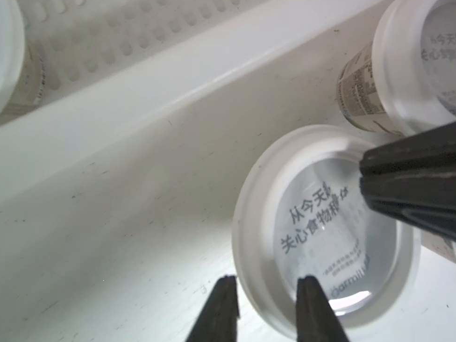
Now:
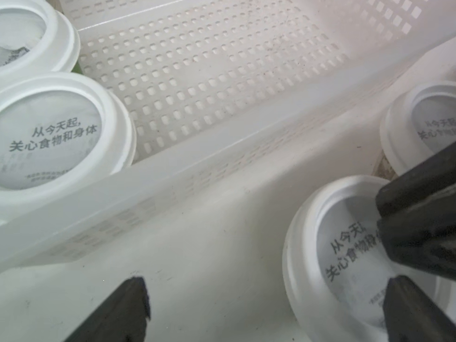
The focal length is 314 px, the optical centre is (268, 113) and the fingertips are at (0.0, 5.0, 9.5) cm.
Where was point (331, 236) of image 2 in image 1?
[291, 201]
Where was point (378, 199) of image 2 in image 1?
[361, 164]
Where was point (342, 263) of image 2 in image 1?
[301, 236]
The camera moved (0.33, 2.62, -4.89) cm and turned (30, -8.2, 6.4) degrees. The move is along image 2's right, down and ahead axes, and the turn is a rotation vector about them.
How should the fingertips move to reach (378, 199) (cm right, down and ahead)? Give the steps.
Match in image 1: (361, 164)
Lens distortion: small
With the camera's turn undone = (361, 164) rotated by (-30, 8.2, -6.4) degrees = (466, 361)
Shift in y = 361 - 199 = 162 px
Pixels from centre = 361 - 113 = 248 px
Depth = (focal length × move down - pixels from centre × move ahead) / shift = (314 × 2.62 - 248 × (-4.89)) / 162 = (822.68 - (-1212.72)) / 162 = 2035.4 / 162 = 12.6 cm
Right of the camera ≈ 4.4 cm
Down from the camera ≈ 3.2 cm
From the fingertips = (right, down, depth) - fingertips = (4.4, 3.2, 12.6) - (0.0, 5.0, 9.5) = (4.4, -1.8, 3.1) cm
Would the fingertips close on that exact spot? no
